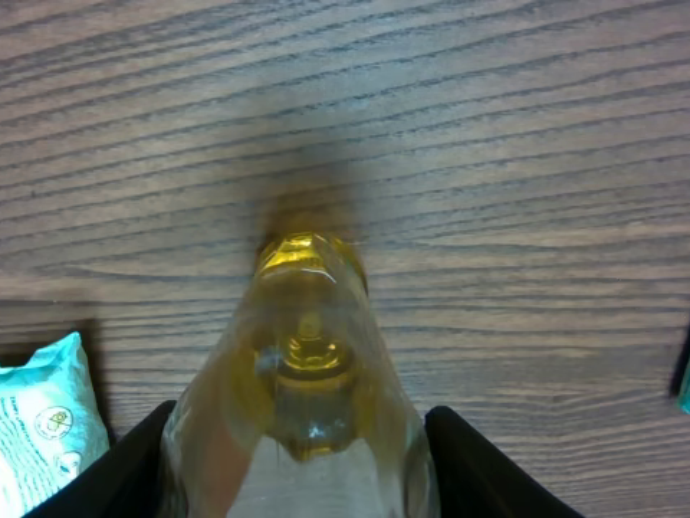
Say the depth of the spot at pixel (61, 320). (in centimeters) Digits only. 18.7
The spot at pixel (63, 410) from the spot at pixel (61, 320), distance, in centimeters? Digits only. 3.9
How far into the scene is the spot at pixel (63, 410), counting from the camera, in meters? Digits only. 0.167
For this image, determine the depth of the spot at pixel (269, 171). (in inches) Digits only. 7.1
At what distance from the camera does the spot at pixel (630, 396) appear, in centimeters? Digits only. 20.6
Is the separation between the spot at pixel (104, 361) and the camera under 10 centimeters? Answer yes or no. no
